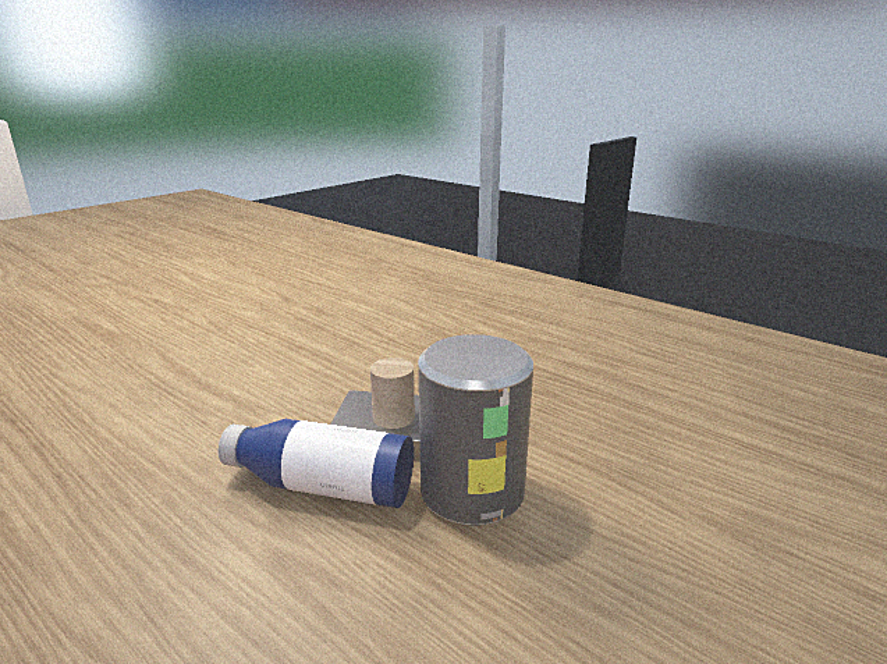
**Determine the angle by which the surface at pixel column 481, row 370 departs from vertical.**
90 degrees

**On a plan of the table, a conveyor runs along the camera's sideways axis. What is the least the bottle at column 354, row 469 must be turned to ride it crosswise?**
76 degrees

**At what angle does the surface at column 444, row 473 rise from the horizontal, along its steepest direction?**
90 degrees

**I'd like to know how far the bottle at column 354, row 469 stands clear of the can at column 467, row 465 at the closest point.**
0.8 centimeters

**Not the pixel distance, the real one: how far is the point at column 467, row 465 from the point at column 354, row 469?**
7.7 centimeters

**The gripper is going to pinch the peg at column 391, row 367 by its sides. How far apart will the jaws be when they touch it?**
3.4 centimeters

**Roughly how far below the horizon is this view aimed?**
24 degrees

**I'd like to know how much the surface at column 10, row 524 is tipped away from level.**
0 degrees

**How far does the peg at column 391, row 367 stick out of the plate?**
4.5 centimeters

